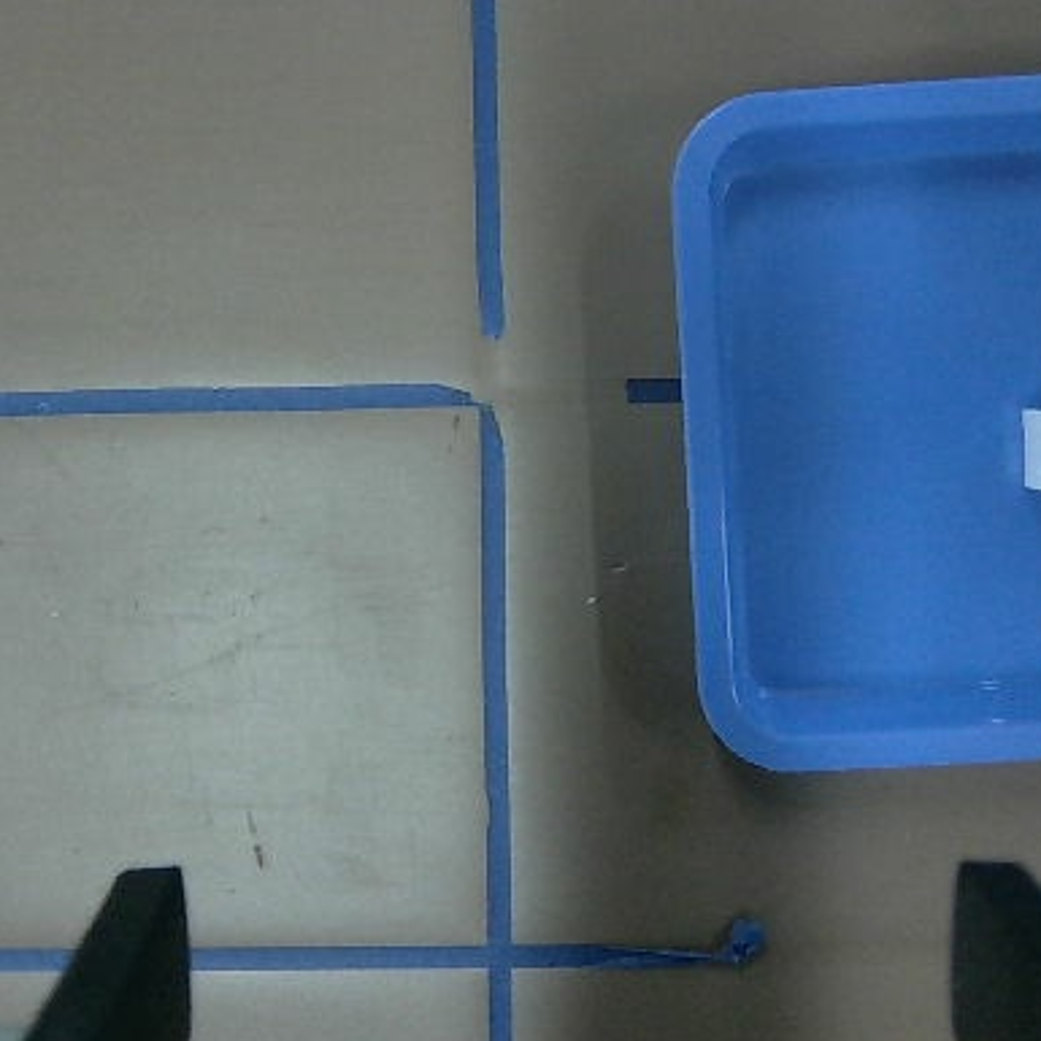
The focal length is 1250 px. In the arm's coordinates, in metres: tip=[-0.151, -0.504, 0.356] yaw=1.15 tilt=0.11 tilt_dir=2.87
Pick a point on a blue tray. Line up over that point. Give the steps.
Blue tray: pixel (920, 260)
Going straight down, the gripper lands at: (531, 555)
Gap right in the picture: about 0.161 m
Gap up in the picture: about 0.120 m
Picture right, in the arm's axes = (cos(yaw), sin(yaw)) = (cos(1.15), sin(1.15)) = (0.408, 0.913)
Picture up, in the arm's axes = (-sin(yaw), cos(yaw)) = (-0.913, 0.408)
Move = gap right * picture right + gap up * picture up = 0.161 * (0.408, 0.913) + 0.120 * (-0.913, 0.408) = (-0.044, 0.196) m
New position = tip + move = (-0.151, -0.504) + (-0.044, 0.196) = (-0.195, -0.308) m
Distance to move = sqrt((-0.044)^2 + 0.196^2) = 0.201 m
Lined up before the move (within 0.02 m)? 0.201 >= 0.02, so no
